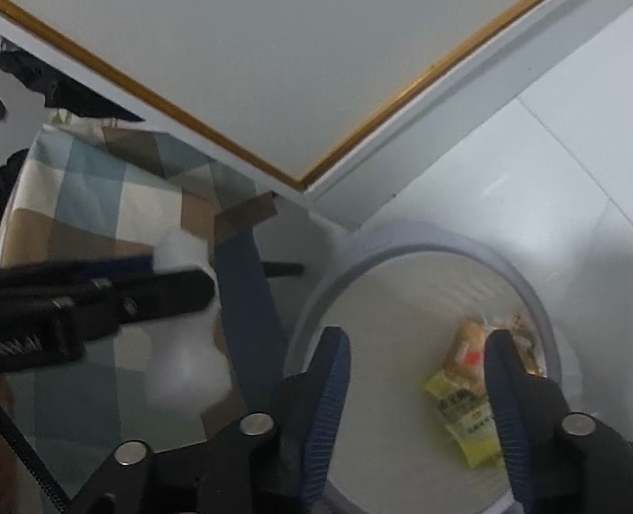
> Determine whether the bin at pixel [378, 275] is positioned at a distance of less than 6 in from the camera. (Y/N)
N.
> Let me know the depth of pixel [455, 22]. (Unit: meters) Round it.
In this image, the depth of pixel [455, 22] is roughly 0.38 m.
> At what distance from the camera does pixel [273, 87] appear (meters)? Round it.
Relative to the camera, pixel [273, 87] sits at a depth of 0.40 m.
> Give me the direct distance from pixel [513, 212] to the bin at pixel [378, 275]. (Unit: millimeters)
The distance of pixel [513, 212] from the bin at pixel [378, 275] is about 239 mm.
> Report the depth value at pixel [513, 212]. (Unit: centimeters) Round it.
Pixel [513, 212] has a depth from the camera of 46 cm.
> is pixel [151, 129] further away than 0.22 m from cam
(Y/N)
Y.
